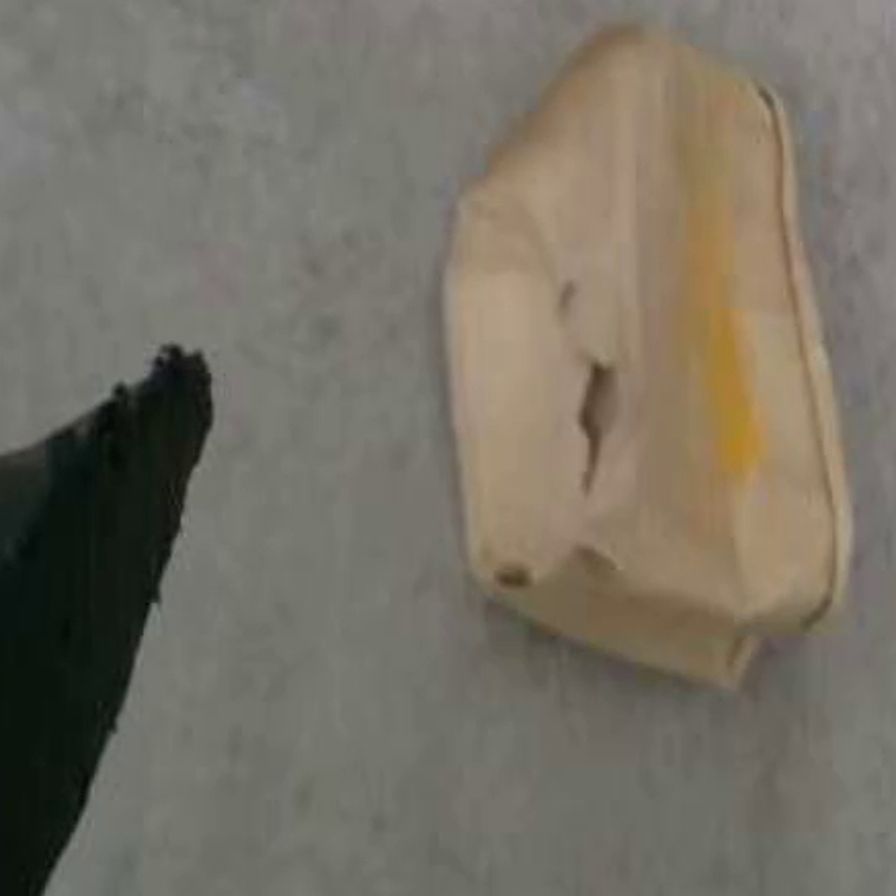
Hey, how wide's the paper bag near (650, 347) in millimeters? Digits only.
126
